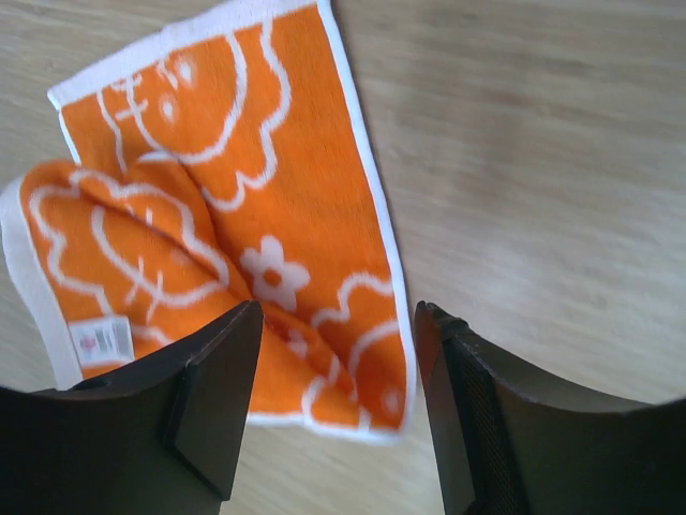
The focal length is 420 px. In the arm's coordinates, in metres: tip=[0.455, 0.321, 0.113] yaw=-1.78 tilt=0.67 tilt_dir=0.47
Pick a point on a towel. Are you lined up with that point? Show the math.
Towel: at (220, 185)
Spot straight below the gripper: (415, 236)
Error right in the image ≈ -0.129 m
Error up in the image ≈ 0.017 m
Image right, in the arm's axes = (cos(yaw), sin(yaw)) = (cos(-1.78), sin(-1.78)) = (-0.208, -0.978)
Image up, in the arm's axes = (-sin(yaw), cos(yaw)) = (0.978, -0.208)
Move = error right × image right + error up × image up = -0.129 × (-0.208, -0.978) + 0.017 × (0.978, -0.208) = (0.043, 0.123) m
Goal = tip + move = (0.455, 0.321) + (0.043, 0.123) = (0.498, 0.444) m
Length of the move = √(0.043² + 0.123²) = 0.130 m
Lined up (within 0.02 m)? 0.130 ≥ 0.02, so no
